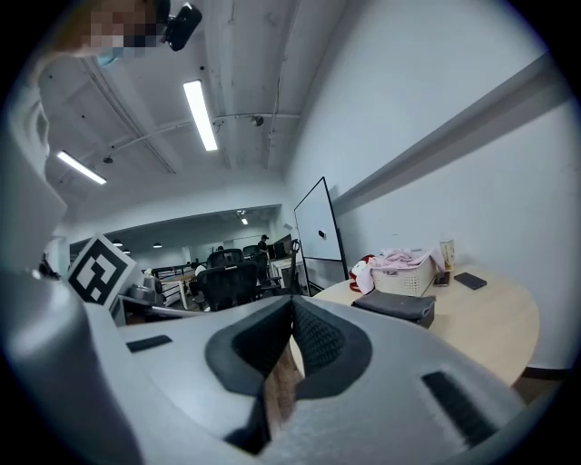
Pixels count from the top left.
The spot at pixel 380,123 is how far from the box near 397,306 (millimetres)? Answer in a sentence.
distance from the box near 397,306 to the spot at pixel 380,123 is roughly 1080 mm

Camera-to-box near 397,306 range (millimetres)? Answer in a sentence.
Along the camera's viewing axis, the box near 397,306 is 307 mm out.

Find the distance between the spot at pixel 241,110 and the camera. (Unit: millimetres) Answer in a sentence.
The distance between the camera and the spot at pixel 241,110 comes out to 1621 mm.

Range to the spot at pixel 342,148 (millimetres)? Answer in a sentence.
The estimated depth of the spot at pixel 342,148 from the camera is 1173 mm.

